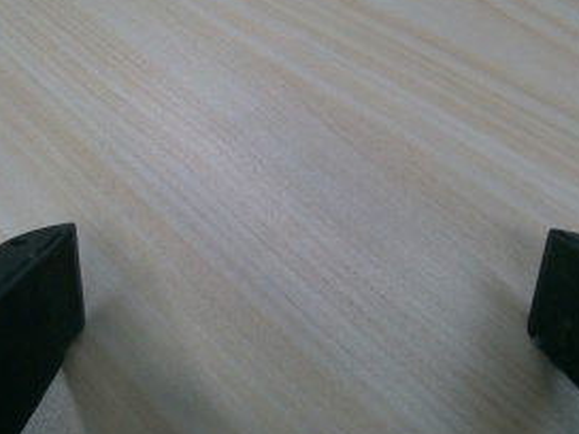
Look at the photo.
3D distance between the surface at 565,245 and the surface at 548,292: 1.0 centimeters
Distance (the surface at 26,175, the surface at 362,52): 9.6 centimeters
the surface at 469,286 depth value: 10.5 centimeters
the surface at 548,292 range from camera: 8.5 centimeters
